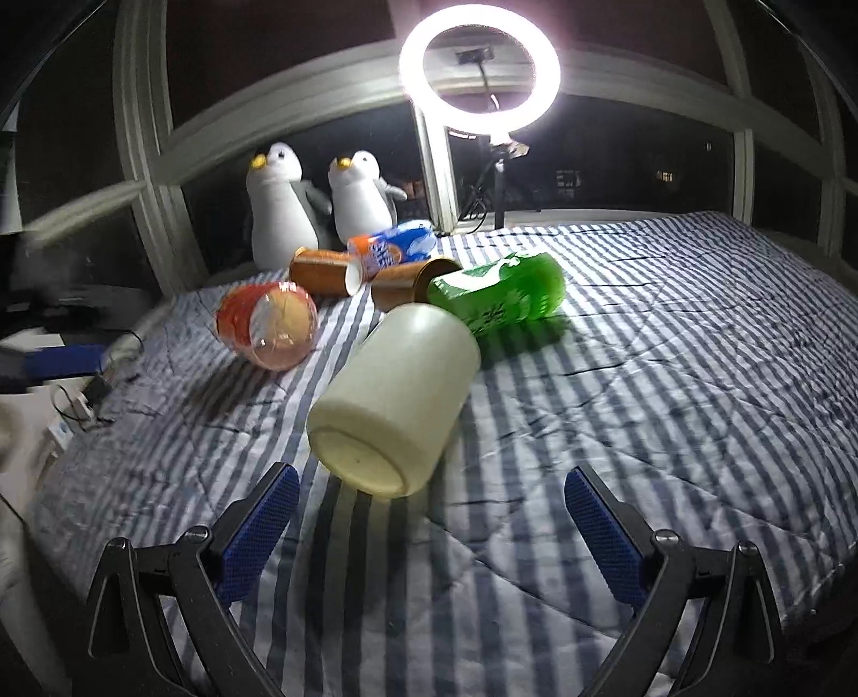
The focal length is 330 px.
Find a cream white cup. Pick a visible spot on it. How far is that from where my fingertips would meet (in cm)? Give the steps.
Where the fingertips would meet: at (433, 462), depth: about 12.9 cm
Cream white cup: at (394, 400), depth: about 15.0 cm
Ahead = object depth - fingertip depth = 15.0 - 12.9 = 2.1 cm
Right of the fingertips: about -1.8 cm
Down from the fingertips: about -2.3 cm
Distance = sqrt(ahead^2 + right^2 + down^2) = sqrt(2.1^2 + (-1.8)^2 + (-2.3)^2) = 3.6 cm
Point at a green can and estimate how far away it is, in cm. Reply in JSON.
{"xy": [498, 292], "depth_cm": 27.3}
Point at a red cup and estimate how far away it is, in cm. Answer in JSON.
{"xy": [267, 324], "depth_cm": 28.2}
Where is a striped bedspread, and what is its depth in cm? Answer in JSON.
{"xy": [670, 375], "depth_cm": 22.1}
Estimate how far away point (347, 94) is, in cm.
49.2
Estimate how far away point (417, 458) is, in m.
0.146
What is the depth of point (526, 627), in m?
0.114
